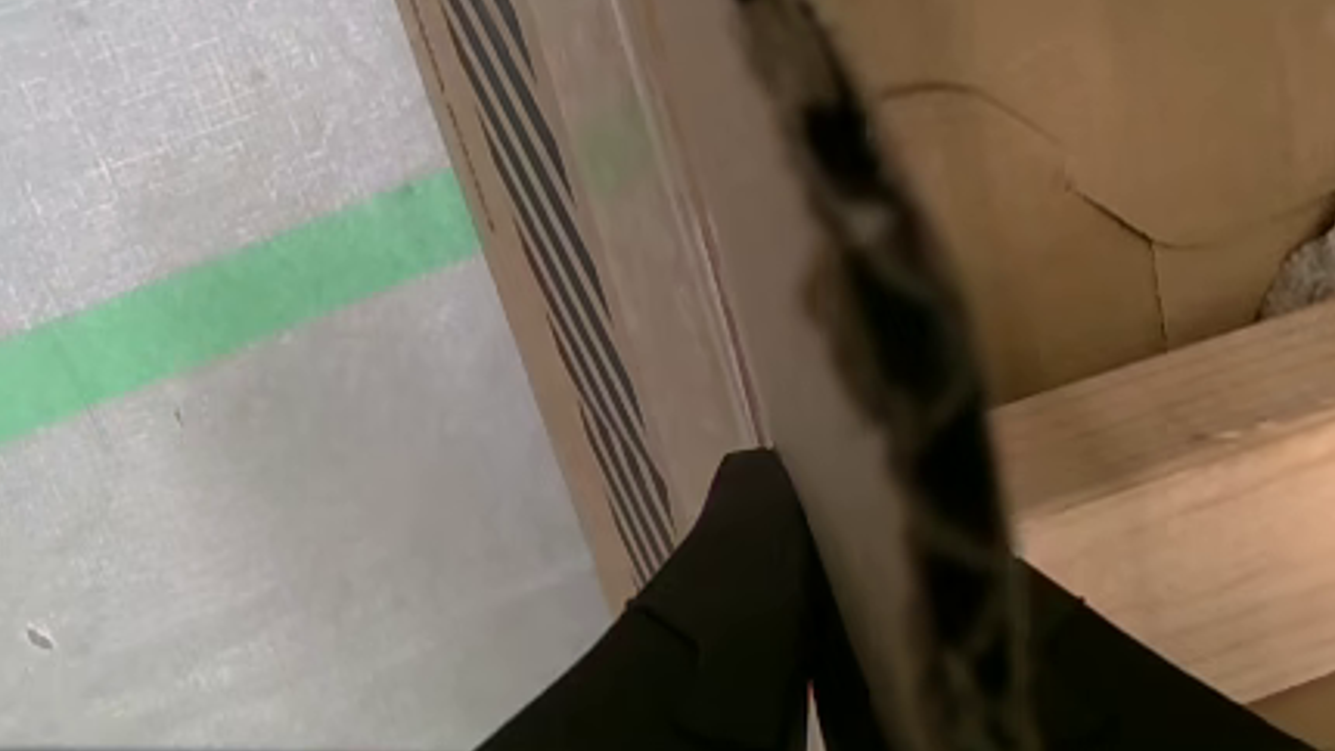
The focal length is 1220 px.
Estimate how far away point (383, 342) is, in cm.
25.6
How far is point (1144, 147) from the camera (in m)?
0.248
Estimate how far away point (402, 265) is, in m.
0.256
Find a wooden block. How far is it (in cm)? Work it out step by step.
Pixel: (1274, 494)
Edge pixels: (1224, 335), (1333, 672)
Size in the image = sqrt((1333 - 1224)**2 + (672 - 335)**2) = 354 px
True size ~ 6.0 cm
Depth = focal length * true size / size in the image = 1220 * 6.0 / 354 = 20.7 cm
